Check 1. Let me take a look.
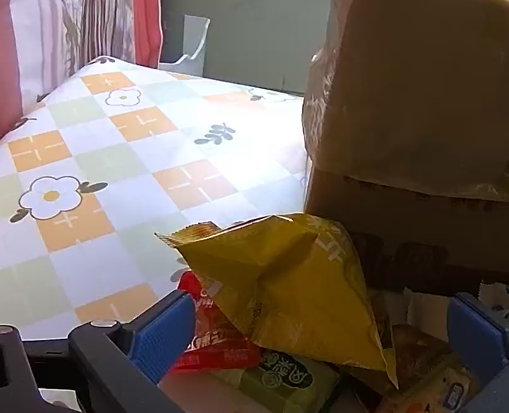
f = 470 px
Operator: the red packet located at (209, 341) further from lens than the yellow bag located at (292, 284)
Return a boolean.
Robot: True
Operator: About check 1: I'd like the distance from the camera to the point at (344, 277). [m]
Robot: 0.226
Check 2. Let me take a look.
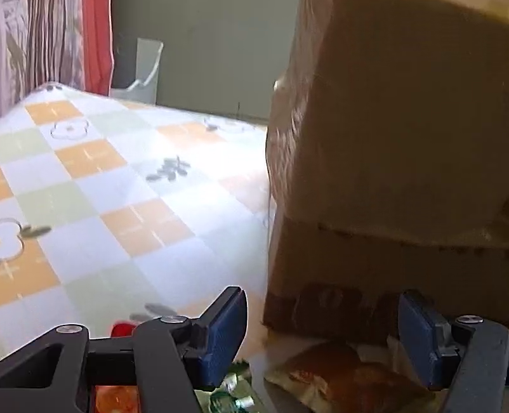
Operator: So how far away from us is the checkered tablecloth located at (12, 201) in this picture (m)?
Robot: 0.358
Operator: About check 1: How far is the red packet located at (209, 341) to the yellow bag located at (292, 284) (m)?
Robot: 0.069
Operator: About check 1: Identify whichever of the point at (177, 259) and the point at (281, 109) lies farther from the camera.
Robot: point at (281, 109)
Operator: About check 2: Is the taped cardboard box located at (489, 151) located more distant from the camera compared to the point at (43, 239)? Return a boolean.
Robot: False
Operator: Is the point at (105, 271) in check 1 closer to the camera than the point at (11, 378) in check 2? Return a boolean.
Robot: False
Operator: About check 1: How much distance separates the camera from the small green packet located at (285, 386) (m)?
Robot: 0.250
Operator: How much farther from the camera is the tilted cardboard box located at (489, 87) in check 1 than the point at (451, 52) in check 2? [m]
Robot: 0.040
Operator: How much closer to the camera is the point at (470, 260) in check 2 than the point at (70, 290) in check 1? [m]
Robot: 0.063
